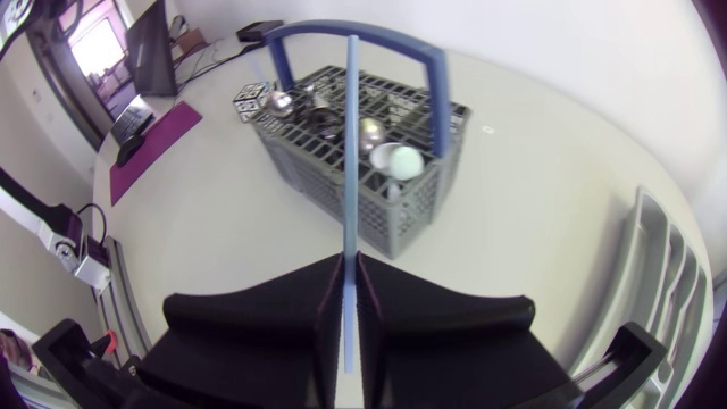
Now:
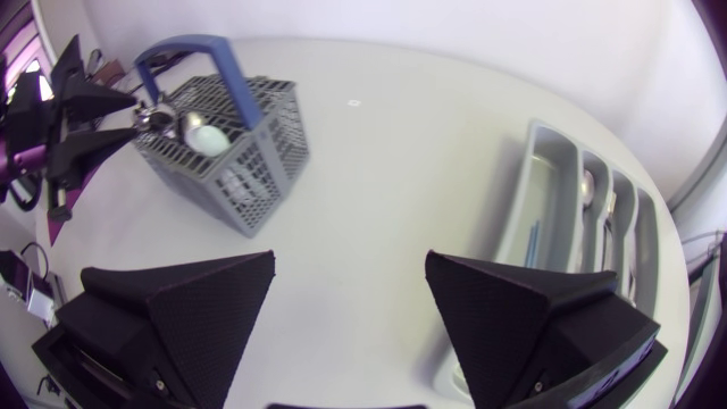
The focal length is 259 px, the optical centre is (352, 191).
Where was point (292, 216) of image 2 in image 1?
[436, 244]
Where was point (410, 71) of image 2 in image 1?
[537, 106]
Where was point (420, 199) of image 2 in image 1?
[550, 248]
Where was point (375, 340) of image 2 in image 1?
hidden
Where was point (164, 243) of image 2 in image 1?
[273, 243]
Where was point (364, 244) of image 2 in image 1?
[502, 285]
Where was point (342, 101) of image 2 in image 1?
[479, 126]
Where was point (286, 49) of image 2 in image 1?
hidden
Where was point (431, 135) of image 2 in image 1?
[559, 183]
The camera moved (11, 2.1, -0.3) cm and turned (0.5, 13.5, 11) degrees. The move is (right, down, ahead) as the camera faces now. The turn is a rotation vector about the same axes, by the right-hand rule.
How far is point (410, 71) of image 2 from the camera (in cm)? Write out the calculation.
Match in image 1: (537, 106)
Lens distortion: too large to triangulate
Depth by eye ≈ 47.7 cm
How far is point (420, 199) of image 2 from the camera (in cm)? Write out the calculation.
Match in image 1: (550, 248)
Lens distortion: too large to triangulate
Depth by eye ≈ 30.1 cm
